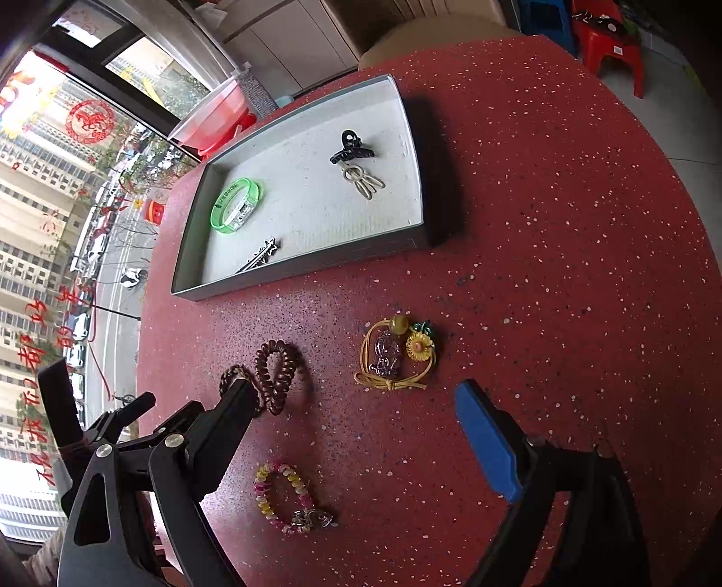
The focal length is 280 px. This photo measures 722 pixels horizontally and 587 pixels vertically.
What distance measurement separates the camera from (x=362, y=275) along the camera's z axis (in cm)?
21.6

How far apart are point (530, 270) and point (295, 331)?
18.9 centimetres

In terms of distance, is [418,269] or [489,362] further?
[418,269]

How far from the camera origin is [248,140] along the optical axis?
305mm

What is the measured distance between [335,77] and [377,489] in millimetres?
1795

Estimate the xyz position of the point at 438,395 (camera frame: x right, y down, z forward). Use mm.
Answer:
(56, 57, 170)

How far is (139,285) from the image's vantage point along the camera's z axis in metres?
2.441

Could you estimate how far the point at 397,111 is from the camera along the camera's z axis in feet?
0.797

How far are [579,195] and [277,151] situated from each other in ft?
1.109

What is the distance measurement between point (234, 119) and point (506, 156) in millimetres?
1084

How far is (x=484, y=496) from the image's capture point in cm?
13.7

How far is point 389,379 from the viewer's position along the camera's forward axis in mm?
179

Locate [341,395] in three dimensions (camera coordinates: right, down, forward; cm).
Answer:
(-0.9, 6.5, 19.9)

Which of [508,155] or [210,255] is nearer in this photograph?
[508,155]

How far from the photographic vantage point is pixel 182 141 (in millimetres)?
810

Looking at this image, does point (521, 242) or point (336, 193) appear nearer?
point (521, 242)

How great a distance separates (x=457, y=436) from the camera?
157 mm

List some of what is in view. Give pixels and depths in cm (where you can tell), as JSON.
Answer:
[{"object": "pastel bead bracelet", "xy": [289, 497]}, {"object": "sunflower", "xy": [419, 346], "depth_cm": 17.4}]
